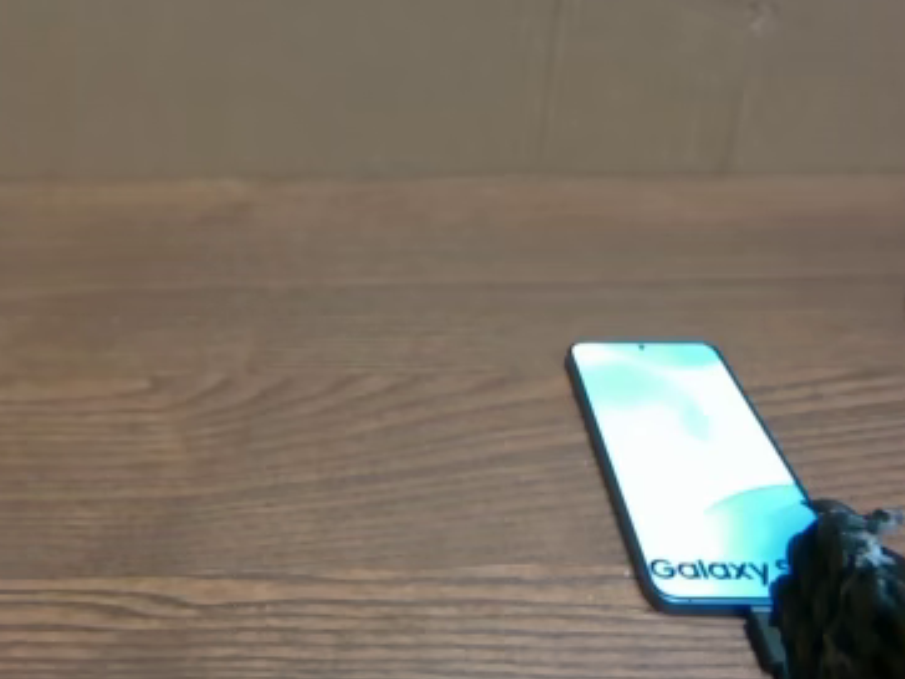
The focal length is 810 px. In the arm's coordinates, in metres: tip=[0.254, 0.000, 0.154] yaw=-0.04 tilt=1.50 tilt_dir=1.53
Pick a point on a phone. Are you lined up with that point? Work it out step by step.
Phone: pixel (707, 493)
Going straight down, the gripper lands: below the image
Gap right in the image ≈ 0.147 m
Gap up in the image ≈ 0.172 m
Image right, in the arm's axes = (cos(yaw), sin(yaw)) = (cos(-0.04), sin(-0.04)) = (0.999, -0.040)
Image up, in the arm's axes = (-sin(yaw), cos(yaw)) = (0.040, 0.999)
Move = gap right × image right + gap up × image up = 0.147 × (0.999, -0.040) + 0.172 × (0.040, 0.999) = (0.154, 0.166) m
Goal = tip + move = (0.254, 0.000) + (0.154, 0.166) = (0.408, 0.166) m
Distance to move = √(0.154² + 0.166²) = 0.226 m
Lined up (within 0.02 m)? 0.226 ≥ 0.02, so no
